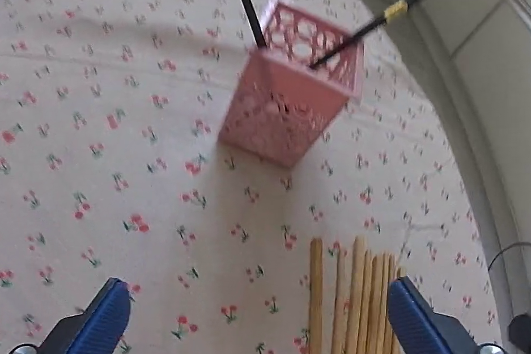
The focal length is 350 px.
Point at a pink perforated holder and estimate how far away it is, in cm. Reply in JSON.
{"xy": [284, 104], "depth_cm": 23.0}
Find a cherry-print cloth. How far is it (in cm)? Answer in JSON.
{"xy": [48, 155], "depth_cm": 22.4}
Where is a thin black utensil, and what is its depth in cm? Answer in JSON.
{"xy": [403, 4], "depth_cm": 21.9}
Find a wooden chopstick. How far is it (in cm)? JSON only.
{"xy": [315, 309], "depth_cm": 23.7}
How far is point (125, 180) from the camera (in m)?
0.237
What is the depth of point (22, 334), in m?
0.166
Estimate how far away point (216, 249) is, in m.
0.238
